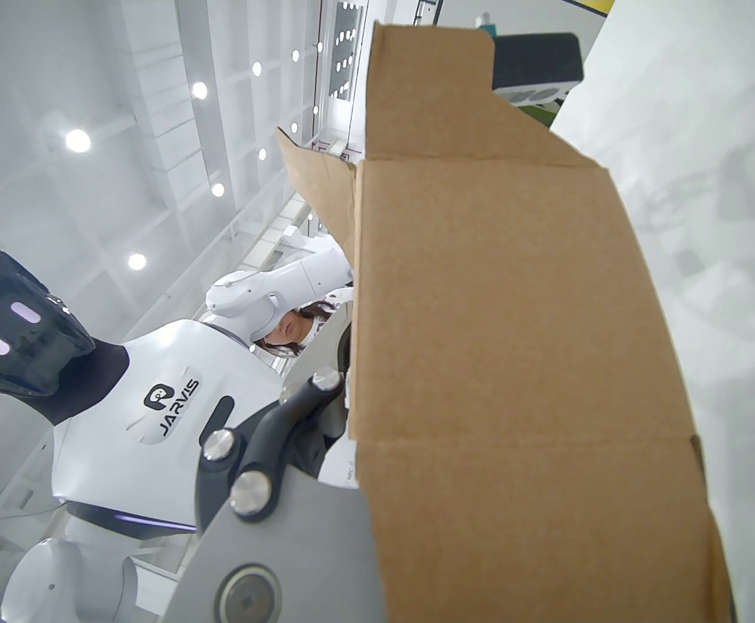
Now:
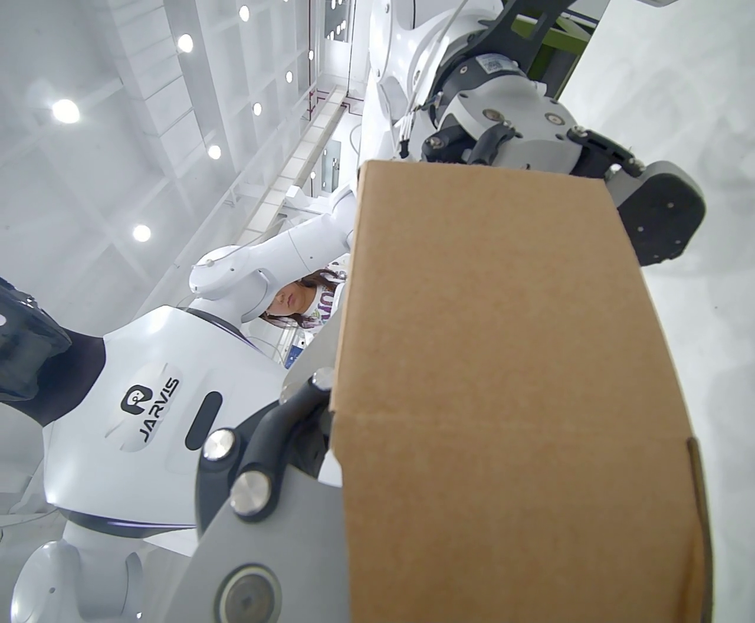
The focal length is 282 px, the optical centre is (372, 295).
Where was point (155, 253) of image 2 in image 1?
[148, 282]
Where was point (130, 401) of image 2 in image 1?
[152, 398]
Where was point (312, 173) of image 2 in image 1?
[310, 214]
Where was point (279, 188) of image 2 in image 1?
[277, 227]
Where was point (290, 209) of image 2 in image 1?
[286, 247]
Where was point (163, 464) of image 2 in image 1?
[177, 459]
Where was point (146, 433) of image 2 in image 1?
[166, 427]
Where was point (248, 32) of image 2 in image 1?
[259, 86]
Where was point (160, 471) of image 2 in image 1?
[174, 465]
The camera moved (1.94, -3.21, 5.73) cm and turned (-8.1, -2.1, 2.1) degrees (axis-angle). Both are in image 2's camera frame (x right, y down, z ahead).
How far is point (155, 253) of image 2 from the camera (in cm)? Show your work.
Match in image 1: (148, 282)
Lens distortion: too large to triangulate
Depth ≈ 436.6 cm
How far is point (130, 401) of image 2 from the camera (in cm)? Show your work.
Match in image 1: (152, 398)
Lens distortion: too large to triangulate
Depth ≈ 30.5 cm
